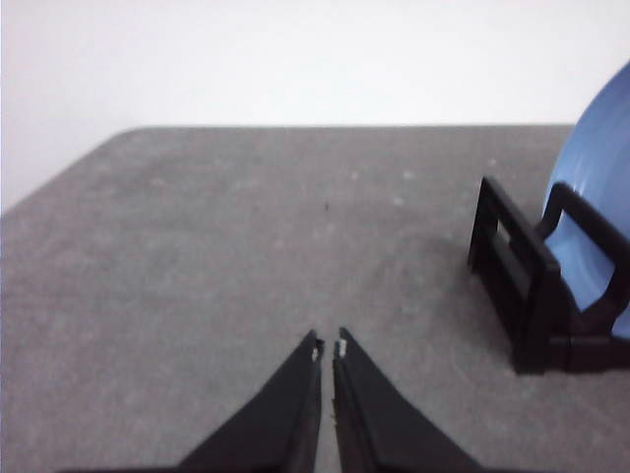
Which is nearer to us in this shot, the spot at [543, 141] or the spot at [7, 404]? spot at [7, 404]
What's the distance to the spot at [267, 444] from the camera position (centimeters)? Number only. 7.3
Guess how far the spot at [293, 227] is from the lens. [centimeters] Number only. 43.7
